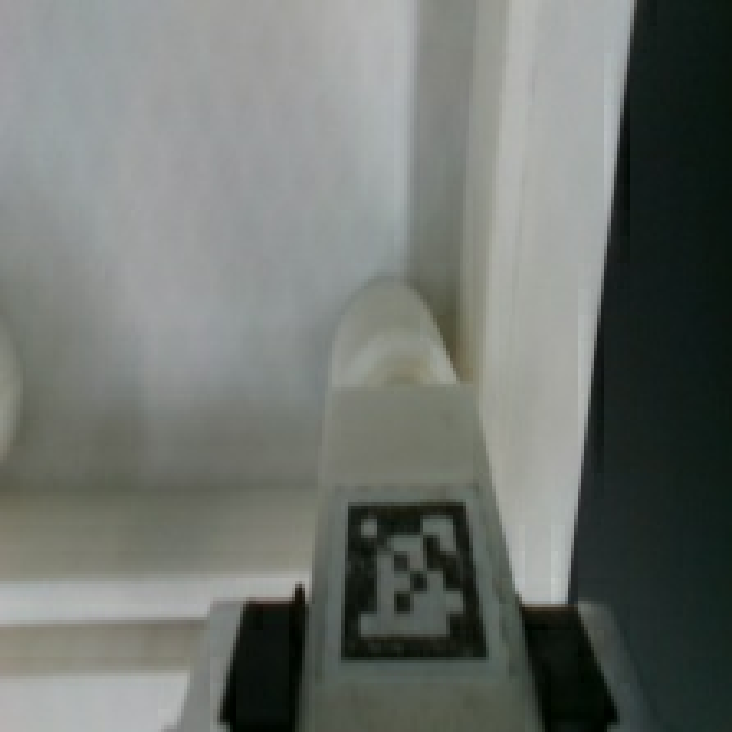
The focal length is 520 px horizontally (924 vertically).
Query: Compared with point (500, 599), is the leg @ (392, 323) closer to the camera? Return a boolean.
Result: false
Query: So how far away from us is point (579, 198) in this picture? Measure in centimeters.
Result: 11.4 cm
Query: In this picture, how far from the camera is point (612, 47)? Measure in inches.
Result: 4.3 in
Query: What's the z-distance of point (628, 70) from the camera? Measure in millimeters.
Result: 136 mm
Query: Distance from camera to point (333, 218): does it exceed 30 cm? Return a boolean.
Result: false
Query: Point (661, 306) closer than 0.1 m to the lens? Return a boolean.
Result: false
